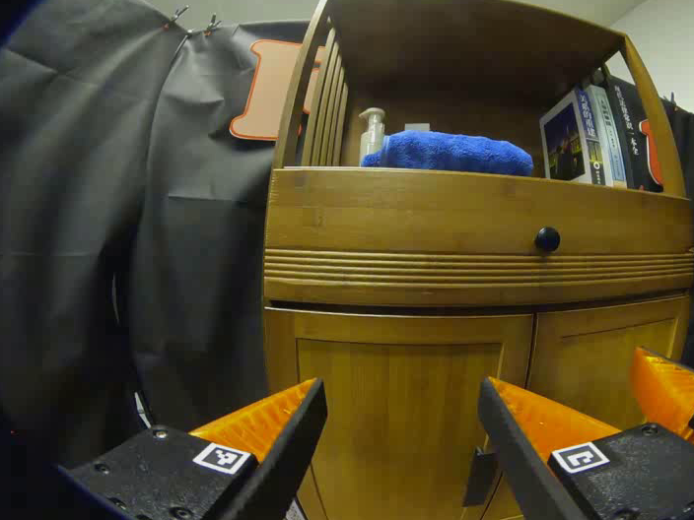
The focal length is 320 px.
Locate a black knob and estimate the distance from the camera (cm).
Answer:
[547, 239], 24.7 cm

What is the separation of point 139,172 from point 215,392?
0.544 m

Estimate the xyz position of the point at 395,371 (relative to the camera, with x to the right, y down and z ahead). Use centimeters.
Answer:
(4.2, 12.2, 28.2)

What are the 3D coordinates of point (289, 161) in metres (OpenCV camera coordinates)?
(-0.068, -0.123, 0.335)

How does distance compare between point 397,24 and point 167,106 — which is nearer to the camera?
point 397,24

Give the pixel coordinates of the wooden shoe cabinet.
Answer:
[464, 213]

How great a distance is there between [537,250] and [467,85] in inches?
22.45

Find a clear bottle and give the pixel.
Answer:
(371, 134)

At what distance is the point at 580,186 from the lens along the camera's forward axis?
248mm

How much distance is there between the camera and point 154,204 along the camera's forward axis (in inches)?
21.85

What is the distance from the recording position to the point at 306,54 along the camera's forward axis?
0.338 metres

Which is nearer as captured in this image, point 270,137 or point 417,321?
point 417,321

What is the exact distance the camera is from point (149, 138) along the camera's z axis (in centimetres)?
54.5

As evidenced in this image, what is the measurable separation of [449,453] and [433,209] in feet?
1.009

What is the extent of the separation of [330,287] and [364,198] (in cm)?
9.6

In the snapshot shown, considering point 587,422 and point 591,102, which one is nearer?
point 587,422

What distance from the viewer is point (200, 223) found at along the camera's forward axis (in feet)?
1.946

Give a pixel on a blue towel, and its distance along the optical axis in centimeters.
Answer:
(450,152), 30.5 centimeters

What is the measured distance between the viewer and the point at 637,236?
23.6 cm

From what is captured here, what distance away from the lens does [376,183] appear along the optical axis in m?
0.278

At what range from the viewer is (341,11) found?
40.3cm
